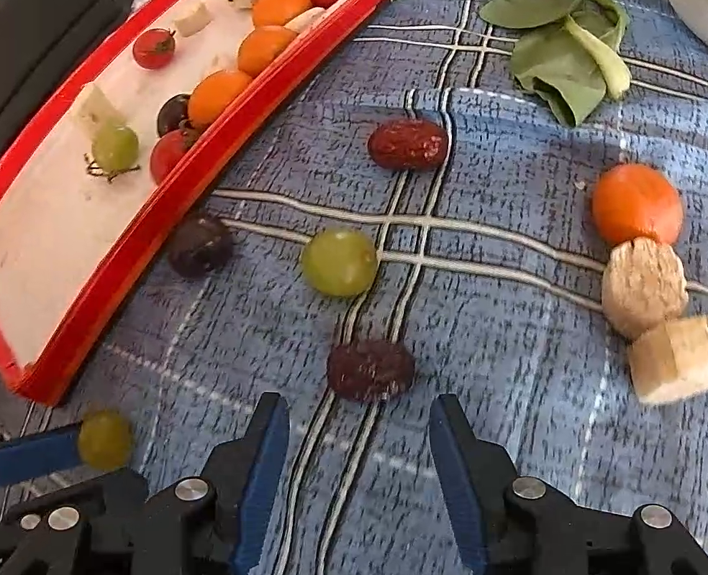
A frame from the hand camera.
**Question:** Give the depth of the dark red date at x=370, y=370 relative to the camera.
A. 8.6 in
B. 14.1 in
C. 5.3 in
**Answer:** C

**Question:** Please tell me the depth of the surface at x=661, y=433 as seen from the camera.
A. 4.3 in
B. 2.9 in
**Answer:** A

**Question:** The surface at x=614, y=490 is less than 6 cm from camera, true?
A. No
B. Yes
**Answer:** A

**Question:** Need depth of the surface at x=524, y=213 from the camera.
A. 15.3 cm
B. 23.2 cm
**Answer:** A

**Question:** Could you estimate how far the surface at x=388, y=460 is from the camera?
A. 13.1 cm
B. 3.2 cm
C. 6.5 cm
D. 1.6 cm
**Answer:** A

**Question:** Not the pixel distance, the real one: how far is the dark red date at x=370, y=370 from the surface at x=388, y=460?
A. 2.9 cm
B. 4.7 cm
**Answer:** A

